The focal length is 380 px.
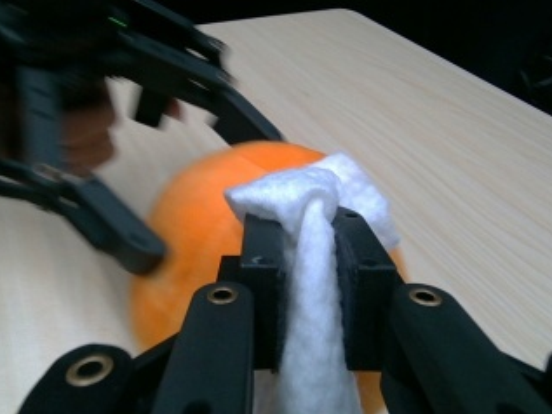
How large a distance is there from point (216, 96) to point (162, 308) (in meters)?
0.11

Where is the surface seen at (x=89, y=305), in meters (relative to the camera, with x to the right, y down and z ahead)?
(-0.112, 0.059, 0.223)

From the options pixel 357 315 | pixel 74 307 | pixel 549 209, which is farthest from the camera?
pixel 549 209

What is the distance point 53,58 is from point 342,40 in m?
0.49

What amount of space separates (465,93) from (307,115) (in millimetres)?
227

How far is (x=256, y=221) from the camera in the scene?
92 millimetres

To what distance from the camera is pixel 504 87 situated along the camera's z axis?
1.49m

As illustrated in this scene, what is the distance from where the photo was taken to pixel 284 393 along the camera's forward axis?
0.07m

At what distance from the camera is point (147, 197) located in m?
0.29

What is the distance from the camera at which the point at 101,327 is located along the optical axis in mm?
214

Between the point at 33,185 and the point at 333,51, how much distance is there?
48.4 centimetres

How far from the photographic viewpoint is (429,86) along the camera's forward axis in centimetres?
48.4

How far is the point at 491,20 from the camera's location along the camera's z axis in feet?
4.54

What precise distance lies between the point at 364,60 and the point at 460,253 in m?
0.33

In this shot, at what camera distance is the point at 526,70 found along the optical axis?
1485mm

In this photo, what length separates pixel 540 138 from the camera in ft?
1.39

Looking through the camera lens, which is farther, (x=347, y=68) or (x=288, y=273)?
(x=347, y=68)

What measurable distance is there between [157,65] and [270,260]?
0.13 meters

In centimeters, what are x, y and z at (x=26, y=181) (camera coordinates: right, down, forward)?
(-8.3, -0.8, 12.3)

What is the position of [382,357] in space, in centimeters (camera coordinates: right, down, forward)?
(2.1, 2.9, 7.4)

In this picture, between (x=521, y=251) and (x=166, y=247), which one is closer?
(x=166, y=247)

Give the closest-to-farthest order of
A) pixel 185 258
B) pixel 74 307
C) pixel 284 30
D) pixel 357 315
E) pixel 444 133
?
pixel 357 315 < pixel 185 258 < pixel 74 307 < pixel 444 133 < pixel 284 30

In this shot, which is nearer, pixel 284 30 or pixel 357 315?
pixel 357 315
